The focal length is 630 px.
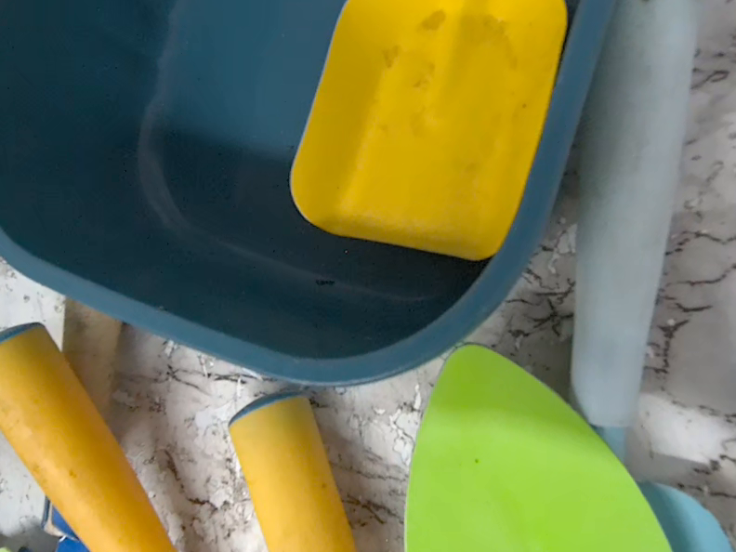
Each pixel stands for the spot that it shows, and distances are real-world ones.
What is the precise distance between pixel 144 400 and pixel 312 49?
5.09 inches

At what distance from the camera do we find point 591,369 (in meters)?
0.155

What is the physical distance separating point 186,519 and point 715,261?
18.7cm

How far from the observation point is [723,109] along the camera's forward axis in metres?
0.167

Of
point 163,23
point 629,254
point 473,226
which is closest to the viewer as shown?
point 629,254

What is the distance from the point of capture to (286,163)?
0.209 m

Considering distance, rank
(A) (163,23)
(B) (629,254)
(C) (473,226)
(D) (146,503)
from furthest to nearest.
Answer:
(A) (163,23)
(D) (146,503)
(C) (473,226)
(B) (629,254)

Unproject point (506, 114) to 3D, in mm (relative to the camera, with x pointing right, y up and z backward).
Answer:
(39, 42, -174)

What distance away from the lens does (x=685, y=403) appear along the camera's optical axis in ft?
0.545

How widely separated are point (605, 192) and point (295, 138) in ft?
0.340

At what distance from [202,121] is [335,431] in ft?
0.360

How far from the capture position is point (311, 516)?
178 millimetres

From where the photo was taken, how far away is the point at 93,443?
196 millimetres

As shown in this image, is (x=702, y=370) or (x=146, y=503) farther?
(x=146, y=503)

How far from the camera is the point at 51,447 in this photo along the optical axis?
0.629ft

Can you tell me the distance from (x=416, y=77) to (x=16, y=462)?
0.204 meters

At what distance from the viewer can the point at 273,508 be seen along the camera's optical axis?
0.589ft

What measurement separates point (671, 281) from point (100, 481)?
0.177m

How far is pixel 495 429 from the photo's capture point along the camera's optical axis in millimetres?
160

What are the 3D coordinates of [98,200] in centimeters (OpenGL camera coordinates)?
(-8.5, 2.3, -20.6)

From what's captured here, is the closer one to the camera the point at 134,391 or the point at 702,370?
the point at 702,370

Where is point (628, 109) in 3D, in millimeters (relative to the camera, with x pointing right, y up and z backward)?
(62, 37, -145)

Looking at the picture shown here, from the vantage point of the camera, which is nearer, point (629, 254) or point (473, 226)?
point (629, 254)
